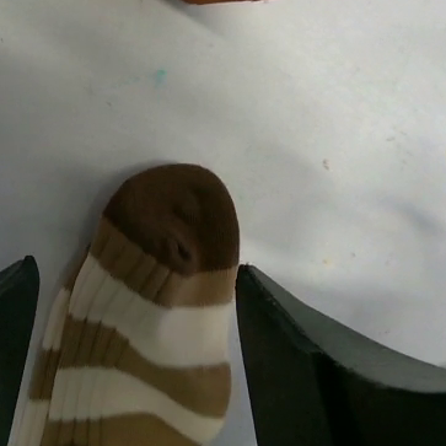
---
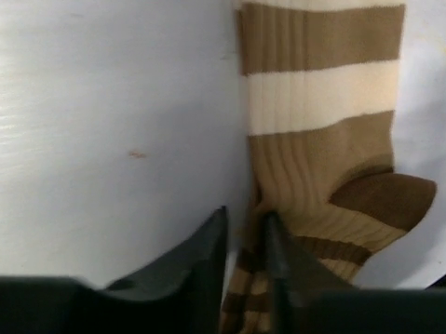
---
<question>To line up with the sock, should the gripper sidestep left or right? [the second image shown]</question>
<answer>right</answer>
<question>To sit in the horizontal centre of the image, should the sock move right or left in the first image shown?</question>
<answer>right</answer>
